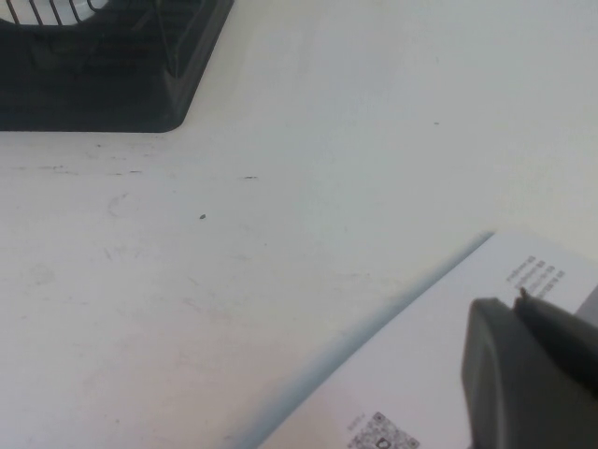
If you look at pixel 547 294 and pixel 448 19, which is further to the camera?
pixel 448 19

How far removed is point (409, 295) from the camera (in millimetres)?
283

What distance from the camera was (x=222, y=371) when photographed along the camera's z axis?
10.07 inches

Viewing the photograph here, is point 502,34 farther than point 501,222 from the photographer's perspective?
Yes

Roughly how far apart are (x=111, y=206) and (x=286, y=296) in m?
0.136

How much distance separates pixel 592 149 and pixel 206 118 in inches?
10.50

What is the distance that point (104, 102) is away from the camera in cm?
40.7

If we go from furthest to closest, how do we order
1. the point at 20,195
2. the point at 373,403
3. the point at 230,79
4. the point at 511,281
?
the point at 230,79 > the point at 20,195 > the point at 511,281 > the point at 373,403

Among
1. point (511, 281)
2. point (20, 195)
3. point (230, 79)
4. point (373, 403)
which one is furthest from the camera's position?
point (230, 79)

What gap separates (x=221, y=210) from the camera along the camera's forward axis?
13.48 inches

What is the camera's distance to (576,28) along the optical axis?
1.667ft

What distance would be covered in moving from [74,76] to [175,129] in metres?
0.077

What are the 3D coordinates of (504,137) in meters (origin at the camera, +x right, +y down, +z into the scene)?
(0.144, -0.064, 0.385)

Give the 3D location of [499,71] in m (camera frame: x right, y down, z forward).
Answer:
(0.167, -0.128, 0.456)

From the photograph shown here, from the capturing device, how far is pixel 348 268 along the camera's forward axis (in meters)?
0.299

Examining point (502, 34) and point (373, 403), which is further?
point (502, 34)

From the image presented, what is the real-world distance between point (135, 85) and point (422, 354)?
273 mm

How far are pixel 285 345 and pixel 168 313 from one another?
63mm

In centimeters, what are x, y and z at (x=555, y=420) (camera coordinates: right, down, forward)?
(3.2, 2.3, 6.9)

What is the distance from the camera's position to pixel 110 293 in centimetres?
29.6

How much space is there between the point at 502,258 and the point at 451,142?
0.117m

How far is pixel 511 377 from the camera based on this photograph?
0.270 feet

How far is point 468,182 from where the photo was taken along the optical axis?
0.349m
